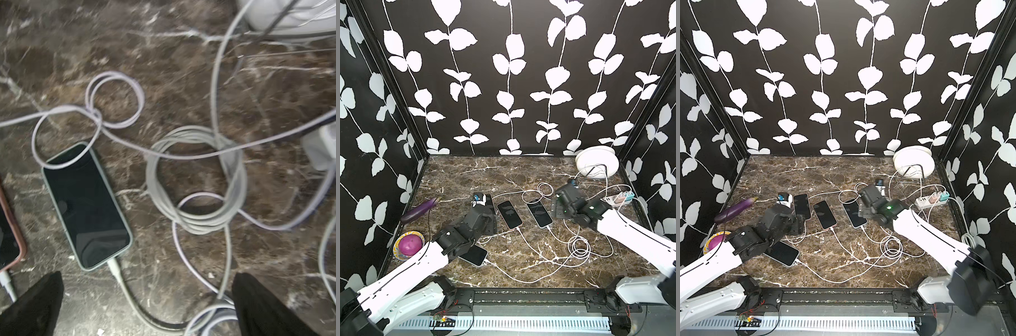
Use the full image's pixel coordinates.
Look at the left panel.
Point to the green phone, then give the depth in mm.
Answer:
(87, 207), 232 mm

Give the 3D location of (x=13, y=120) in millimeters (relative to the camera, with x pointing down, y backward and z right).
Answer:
(-67, -260, -235)

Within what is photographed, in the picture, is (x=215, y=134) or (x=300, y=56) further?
(x=300, y=56)

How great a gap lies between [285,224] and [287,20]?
237mm

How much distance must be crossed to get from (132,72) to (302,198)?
11.50 inches

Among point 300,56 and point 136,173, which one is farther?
point 300,56

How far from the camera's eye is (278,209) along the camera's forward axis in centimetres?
26.5

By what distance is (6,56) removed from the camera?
0.283 meters

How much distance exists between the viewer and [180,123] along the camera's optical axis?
28.1 cm

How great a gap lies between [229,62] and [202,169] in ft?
0.548

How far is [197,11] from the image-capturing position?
329 millimetres

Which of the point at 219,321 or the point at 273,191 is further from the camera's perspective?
the point at 273,191

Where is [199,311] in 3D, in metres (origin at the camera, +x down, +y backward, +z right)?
(0.160, -0.228, 0.036)

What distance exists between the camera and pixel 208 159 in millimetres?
271

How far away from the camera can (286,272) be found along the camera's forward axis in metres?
0.249

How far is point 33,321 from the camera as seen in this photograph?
6.5cm

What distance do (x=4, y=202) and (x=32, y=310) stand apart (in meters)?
0.236

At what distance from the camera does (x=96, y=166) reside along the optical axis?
243 mm
